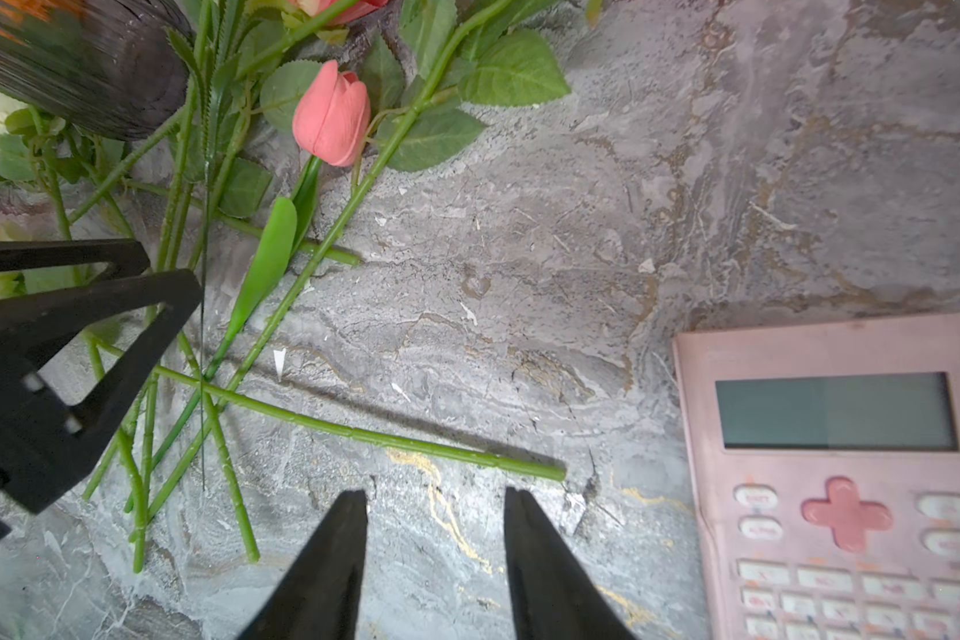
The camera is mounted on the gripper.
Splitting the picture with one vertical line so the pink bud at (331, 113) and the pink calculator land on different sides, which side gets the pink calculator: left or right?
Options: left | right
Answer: right
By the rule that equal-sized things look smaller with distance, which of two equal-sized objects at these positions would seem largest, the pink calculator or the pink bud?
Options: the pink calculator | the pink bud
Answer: the pink calculator
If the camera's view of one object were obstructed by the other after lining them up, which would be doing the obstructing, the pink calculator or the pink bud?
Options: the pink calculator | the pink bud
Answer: the pink calculator
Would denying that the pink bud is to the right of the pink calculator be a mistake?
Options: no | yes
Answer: no
